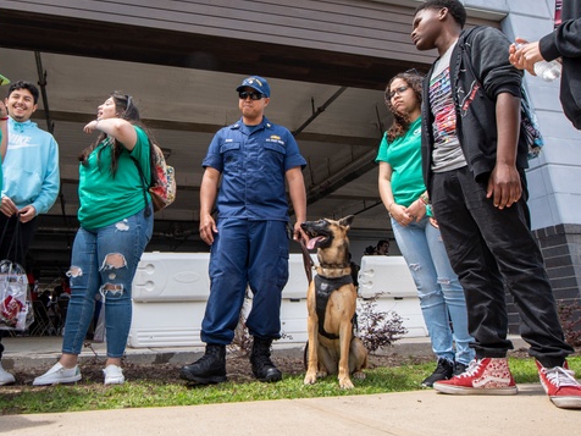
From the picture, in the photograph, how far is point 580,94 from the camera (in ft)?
7.79

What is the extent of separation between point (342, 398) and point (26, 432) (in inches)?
58.5

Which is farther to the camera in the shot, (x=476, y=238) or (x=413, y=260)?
(x=413, y=260)

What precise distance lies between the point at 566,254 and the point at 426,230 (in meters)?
2.95

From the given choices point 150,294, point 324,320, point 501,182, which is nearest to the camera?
point 501,182

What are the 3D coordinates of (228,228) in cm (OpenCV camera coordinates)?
(-42, 6, 361)

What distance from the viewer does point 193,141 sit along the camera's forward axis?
1088cm

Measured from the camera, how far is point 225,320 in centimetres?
342

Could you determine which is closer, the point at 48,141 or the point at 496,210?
the point at 496,210

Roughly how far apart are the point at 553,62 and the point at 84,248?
2.69 m

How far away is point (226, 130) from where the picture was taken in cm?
397

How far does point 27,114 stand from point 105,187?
1.18 m

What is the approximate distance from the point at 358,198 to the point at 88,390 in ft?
43.4

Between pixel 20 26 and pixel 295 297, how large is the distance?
4.05m

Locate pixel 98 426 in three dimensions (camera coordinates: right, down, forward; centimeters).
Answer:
(-72, 77, 203)

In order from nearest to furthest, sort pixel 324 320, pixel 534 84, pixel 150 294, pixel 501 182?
1. pixel 501 182
2. pixel 324 320
3. pixel 150 294
4. pixel 534 84

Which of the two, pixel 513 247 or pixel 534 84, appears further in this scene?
pixel 534 84

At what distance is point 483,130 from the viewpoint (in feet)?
9.54

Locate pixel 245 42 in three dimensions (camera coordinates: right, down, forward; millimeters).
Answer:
(-483, -1865, 5698)

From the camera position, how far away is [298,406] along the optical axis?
8.22 ft

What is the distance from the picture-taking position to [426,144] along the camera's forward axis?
335 centimetres

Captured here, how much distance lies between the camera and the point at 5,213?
352 centimetres

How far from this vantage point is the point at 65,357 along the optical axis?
3.40m
